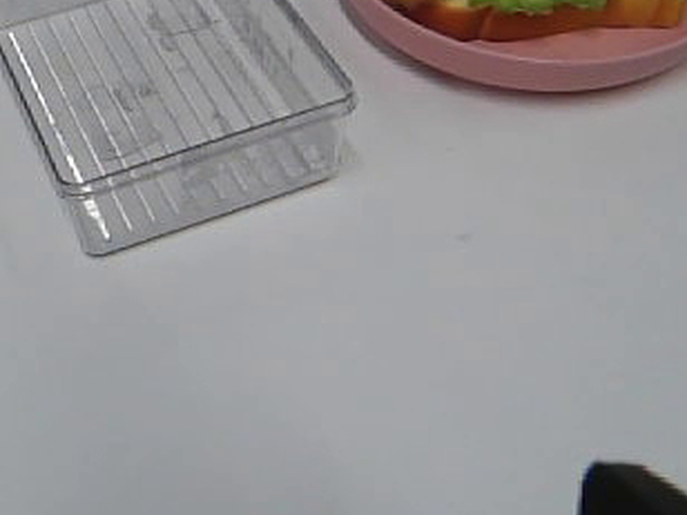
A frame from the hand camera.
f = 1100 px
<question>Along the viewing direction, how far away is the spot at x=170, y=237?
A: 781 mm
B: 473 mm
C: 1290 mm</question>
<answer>B</answer>
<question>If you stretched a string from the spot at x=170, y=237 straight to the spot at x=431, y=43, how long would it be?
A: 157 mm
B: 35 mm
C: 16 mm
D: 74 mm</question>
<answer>A</answer>
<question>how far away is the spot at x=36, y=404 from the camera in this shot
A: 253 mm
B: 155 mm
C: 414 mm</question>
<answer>C</answer>
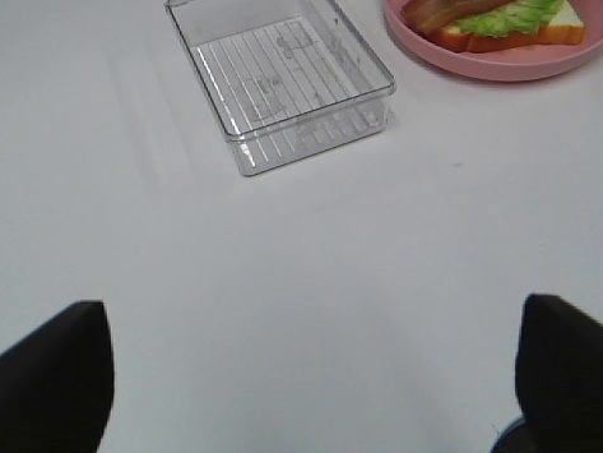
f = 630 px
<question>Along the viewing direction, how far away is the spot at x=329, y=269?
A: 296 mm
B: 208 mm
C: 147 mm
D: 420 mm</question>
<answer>D</answer>
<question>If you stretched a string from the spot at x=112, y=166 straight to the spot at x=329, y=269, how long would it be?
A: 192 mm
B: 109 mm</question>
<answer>A</answer>
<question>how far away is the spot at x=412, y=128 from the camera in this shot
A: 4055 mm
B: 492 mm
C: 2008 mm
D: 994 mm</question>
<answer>B</answer>
